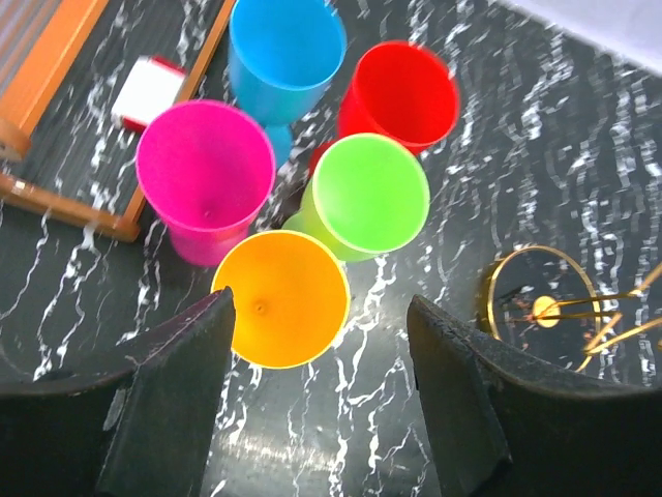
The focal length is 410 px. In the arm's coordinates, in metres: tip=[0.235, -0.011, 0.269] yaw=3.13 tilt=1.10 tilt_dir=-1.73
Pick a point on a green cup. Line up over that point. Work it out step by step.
Green cup: pixel (366, 196)
Going straight down, the gripper lands at: (248, 323)
Error right in the image: about 0.080 m
Error up in the image: about 0.100 m
Image right, in the arm's axes = (cos(yaw), sin(yaw)) = (cos(3.13), sin(3.13)) = (-1.000, 0.012)
Image up, in the arm's axes = (-sin(yaw), cos(yaw)) = (-0.012, -1.000)
Move = error right * image right + error up * image up = 0.080 * (-1.000, 0.012) + 0.100 * (-0.012, -1.000) = (-0.081, -0.099) m
New position = tip + move = (0.235, -0.011) + (-0.081, -0.099) = (0.154, -0.110) m
Distance to move = sqrt((-0.081)^2 + (-0.099)^2) = 0.128 m
Lined up to begin with (within 0.02 m)? 0.128 >= 0.02, so no
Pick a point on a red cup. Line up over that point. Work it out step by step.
Red cup: pixel (403, 93)
Going straight down, the gripper lands at: (248, 323)
Error right in the image: about 0.110 m
Error up in the image: about 0.191 m
Image right, in the arm's axes = (cos(yaw), sin(yaw)) = (cos(3.13), sin(3.13)) = (-1.000, 0.012)
Image up, in the arm's axes = (-sin(yaw), cos(yaw)) = (-0.012, -1.000)
Move = error right * image right + error up * image up = 0.110 * (-1.000, 0.012) + 0.191 * (-0.012, -1.000) = (-0.112, -0.190) m
New position = tip + move = (0.235, -0.011) + (-0.112, -0.190) = (0.123, -0.201) m
Distance to move = sqrt((-0.112)^2 + (-0.190)^2) = 0.221 m
Lined up to begin with (within 0.02 m)? 0.221 >= 0.02, so no
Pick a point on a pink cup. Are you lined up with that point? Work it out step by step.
Pink cup: pixel (205, 163)
Going straight down, the gripper lands at: (248, 323)
Error right in the image: about -0.047 m
Error up in the image: about 0.116 m
Image right, in the arm's axes = (cos(yaw), sin(yaw)) = (cos(3.13), sin(3.13)) = (-1.000, 0.012)
Image up, in the arm's axes = (-sin(yaw), cos(yaw)) = (-0.012, -1.000)
Move = error right * image right + error up * image up = -0.047 * (-1.000, 0.012) + 0.116 * (-0.012, -1.000) = (0.046, -0.117) m
New position = tip + move = (0.235, -0.011) + (0.046, -0.117) = (0.281, -0.128) m
Distance to move = sqrt(0.046^2 + (-0.117)^2) = 0.126 m
Lined up (within 0.02 m)? 0.126 >= 0.02, so no
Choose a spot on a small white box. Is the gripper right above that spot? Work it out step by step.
Small white box: pixel (152, 85)
Going straight down, the gripper lands at: (248, 323)
Error right in the image: about -0.106 m
Error up in the image: about 0.228 m
Image right, in the arm's axes = (cos(yaw), sin(yaw)) = (cos(3.13), sin(3.13)) = (-1.000, 0.012)
Image up, in the arm's axes = (-sin(yaw), cos(yaw)) = (-0.012, -1.000)
Move = error right * image right + error up * image up = -0.106 * (-1.000, 0.012) + 0.228 * (-0.012, -1.000) = (0.103, -0.229) m
New position = tip + move = (0.235, -0.011) + (0.103, -0.229) = (0.338, -0.240) m
Distance to move = sqrt(0.103^2 + (-0.229)^2) = 0.251 m
Lined up (within 0.02 m)? 0.251 >= 0.02, so no
